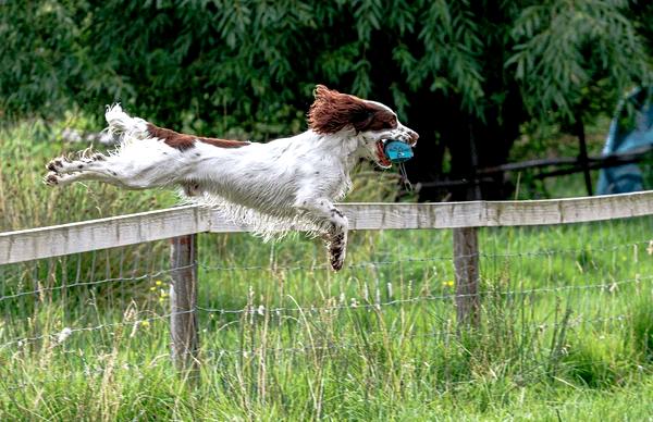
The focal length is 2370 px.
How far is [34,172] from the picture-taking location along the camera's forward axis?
54.6ft

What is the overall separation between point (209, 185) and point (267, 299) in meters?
3.85

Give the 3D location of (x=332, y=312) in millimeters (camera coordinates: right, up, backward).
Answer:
(28, -473, -11000)

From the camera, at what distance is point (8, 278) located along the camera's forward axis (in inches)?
559

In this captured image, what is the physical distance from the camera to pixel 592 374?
12.7 m

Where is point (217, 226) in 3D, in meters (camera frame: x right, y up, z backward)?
(-0.51, -0.07, -11.10)

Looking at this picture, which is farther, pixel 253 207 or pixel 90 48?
pixel 90 48

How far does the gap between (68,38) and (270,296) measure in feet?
25.9

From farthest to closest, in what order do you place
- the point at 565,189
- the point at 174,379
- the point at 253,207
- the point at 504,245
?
the point at 565,189, the point at 504,245, the point at 174,379, the point at 253,207

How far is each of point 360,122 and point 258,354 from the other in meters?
2.38

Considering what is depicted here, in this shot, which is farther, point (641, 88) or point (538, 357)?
point (641, 88)

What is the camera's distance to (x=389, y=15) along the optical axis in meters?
20.2

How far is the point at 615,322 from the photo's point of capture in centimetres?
1346

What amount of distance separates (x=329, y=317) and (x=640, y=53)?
1061cm

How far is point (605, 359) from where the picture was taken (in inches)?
502

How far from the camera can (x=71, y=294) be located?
45.6ft

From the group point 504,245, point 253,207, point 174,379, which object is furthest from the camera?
point 504,245

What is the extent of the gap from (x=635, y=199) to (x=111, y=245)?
4427 millimetres

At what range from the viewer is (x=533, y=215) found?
12.8 meters

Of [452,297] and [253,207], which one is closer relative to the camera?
[253,207]

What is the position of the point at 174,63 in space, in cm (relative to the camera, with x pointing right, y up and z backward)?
(-133, 129, -2066)

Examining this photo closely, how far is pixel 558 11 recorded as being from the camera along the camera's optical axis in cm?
2042

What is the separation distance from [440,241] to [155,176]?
11.5 metres
